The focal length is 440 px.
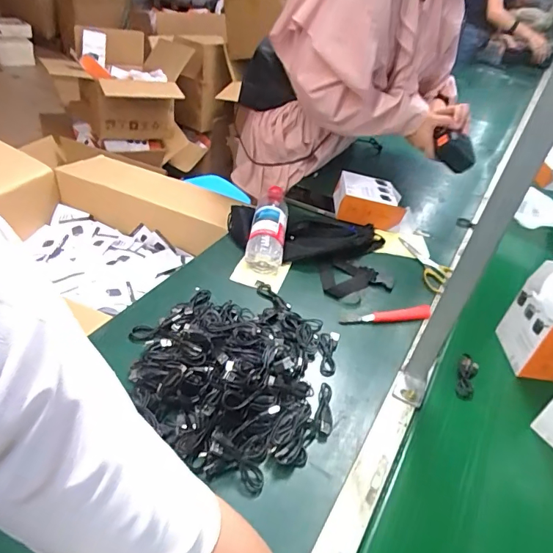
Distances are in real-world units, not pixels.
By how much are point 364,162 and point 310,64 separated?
1.822 ft

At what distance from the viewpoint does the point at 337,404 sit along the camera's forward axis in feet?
1.93

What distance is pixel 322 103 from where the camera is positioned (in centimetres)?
84.7

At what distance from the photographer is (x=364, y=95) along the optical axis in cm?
83.7

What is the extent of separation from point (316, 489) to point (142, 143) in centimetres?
187.7

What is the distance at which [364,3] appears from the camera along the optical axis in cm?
75.7

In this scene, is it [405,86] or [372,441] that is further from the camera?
[405,86]

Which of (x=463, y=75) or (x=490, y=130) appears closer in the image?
(x=490, y=130)

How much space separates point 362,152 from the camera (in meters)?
1.30

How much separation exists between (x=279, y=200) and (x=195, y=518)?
0.70m

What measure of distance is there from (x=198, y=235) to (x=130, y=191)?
0.706 ft

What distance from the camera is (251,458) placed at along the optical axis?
0.51m

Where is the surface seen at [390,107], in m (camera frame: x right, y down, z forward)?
(0.233, -0.345, 0.908)

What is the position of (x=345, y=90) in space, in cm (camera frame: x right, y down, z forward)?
(12.7, -34.2, 81.8)

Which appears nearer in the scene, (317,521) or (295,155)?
(317,521)

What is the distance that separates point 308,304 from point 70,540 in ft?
1.88

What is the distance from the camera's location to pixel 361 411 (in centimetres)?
58.8

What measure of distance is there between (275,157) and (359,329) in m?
0.54

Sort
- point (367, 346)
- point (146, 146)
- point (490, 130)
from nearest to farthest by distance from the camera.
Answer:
point (367, 346)
point (490, 130)
point (146, 146)

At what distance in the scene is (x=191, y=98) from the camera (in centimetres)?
227.0

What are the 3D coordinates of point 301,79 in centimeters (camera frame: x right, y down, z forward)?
(4.7, -37.4, 84.4)

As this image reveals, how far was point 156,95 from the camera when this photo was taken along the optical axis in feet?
6.31

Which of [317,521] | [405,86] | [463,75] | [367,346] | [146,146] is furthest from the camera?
[463,75]
